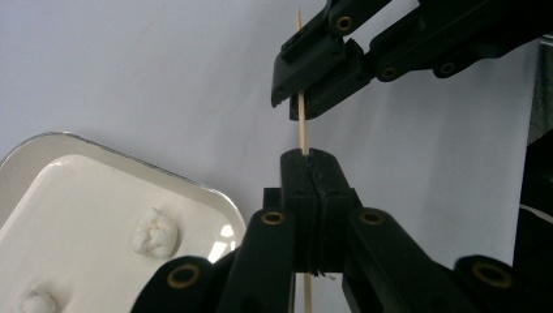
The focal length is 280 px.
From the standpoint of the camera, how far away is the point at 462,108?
0.579 ft

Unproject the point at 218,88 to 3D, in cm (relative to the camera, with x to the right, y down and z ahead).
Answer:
(-3.9, -4.6, 19.1)

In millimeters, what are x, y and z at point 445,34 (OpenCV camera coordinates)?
(61, -45, 102)

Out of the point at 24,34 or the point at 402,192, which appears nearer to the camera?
the point at 402,192

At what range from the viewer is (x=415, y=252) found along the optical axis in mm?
59

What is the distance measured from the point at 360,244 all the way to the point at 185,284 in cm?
3.8

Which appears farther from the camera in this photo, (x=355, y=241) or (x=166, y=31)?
(x=166, y=31)

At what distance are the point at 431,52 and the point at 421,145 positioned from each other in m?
0.076

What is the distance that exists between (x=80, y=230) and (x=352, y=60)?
17.3cm

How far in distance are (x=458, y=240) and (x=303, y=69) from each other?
4.92 inches

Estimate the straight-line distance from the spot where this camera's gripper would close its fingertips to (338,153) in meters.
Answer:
0.065

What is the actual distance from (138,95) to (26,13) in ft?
0.408

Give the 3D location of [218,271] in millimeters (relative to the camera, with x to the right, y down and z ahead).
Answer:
(-13, 25, 61)

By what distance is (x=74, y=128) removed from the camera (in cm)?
18.6

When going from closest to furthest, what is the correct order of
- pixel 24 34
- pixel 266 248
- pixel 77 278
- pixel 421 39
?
pixel 266 248 → pixel 421 39 → pixel 77 278 → pixel 24 34

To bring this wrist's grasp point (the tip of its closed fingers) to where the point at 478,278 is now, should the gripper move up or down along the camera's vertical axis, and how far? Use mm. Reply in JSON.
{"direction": "down", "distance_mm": 17}

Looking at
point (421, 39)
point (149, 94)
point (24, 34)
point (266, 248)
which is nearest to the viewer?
point (266, 248)

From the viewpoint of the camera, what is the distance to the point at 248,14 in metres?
0.209

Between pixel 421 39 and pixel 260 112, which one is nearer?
pixel 421 39

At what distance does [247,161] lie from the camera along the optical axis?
173mm

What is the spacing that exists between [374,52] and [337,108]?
63 millimetres

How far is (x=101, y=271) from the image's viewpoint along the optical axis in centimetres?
15.4

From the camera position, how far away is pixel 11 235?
0.163 meters

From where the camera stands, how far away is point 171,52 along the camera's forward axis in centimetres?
20.2

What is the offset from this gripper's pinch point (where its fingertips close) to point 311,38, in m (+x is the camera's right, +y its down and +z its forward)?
(0.004, -0.056, 0.001)

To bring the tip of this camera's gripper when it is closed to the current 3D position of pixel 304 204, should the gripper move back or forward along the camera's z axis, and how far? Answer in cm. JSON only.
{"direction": "back", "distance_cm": 3.5}

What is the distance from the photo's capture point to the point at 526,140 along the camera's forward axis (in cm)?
16.9
